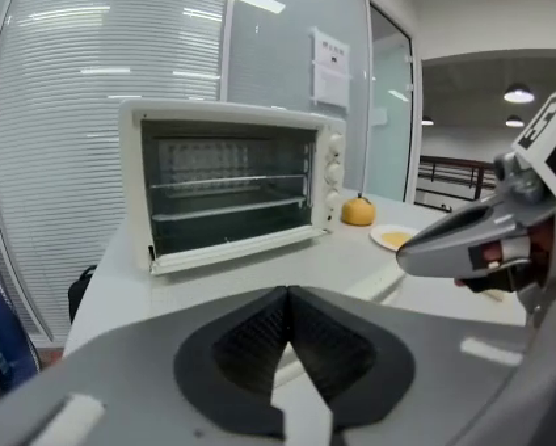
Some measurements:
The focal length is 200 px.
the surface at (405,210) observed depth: 63.2 cm
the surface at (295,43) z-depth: 79.4 cm
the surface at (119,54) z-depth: 46.2 cm
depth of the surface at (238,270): 32.7 cm
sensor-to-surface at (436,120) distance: 430.3 cm
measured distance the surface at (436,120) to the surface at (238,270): 681.3 cm
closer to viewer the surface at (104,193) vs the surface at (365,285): The surface at (365,285)
